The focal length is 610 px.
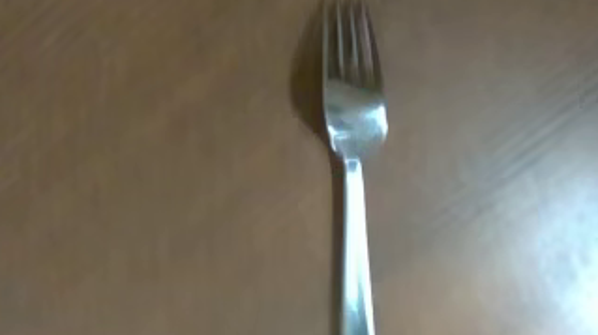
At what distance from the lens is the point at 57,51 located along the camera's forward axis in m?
0.26

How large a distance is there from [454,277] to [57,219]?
0.18 metres

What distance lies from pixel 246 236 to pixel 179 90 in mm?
71

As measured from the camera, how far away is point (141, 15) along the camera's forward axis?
0.842 feet

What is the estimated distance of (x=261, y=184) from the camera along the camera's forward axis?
10.78 inches

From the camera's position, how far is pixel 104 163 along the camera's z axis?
10.45 inches

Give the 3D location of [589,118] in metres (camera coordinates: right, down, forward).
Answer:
(0.143, -0.024, 0.285)

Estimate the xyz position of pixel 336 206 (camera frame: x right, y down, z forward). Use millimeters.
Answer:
(18, 18, 279)

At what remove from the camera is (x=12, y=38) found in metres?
0.25

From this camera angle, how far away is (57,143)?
262 mm

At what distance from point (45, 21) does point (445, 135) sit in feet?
0.58

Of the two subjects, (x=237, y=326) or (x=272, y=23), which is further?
(x=237, y=326)

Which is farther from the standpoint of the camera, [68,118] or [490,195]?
[490,195]

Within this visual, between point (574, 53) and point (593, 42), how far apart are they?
0.01 meters

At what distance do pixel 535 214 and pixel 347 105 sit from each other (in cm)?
10.9

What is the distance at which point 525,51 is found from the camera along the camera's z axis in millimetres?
276

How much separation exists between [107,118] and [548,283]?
0.22 metres

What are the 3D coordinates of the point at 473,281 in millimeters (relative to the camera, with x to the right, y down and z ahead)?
(86, 56, 293)

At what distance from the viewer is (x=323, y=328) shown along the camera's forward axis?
0.29m

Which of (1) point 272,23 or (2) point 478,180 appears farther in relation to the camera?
(2) point 478,180

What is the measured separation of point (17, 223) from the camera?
266mm
